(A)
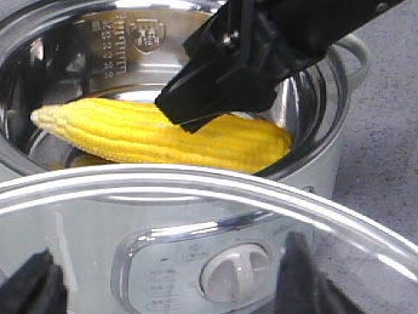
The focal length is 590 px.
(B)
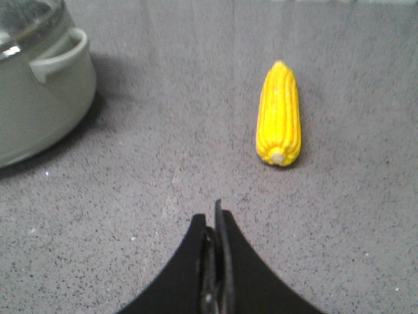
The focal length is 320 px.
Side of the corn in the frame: right.
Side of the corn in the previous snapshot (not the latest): left.
